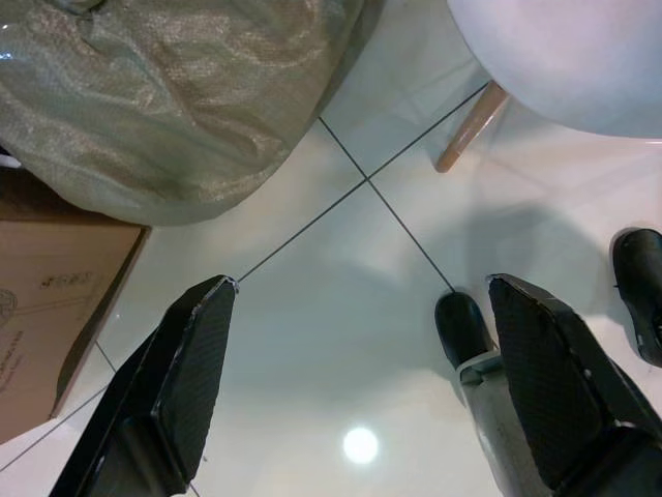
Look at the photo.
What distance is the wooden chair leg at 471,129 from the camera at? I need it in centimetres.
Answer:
53.6 cm.
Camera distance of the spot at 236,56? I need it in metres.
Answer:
0.433 m.
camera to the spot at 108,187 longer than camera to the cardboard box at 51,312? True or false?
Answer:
False.
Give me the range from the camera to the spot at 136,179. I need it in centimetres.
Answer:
48.0 cm.
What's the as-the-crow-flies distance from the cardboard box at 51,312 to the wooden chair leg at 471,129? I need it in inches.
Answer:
26.7 in.
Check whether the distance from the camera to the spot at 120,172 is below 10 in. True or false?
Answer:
False.
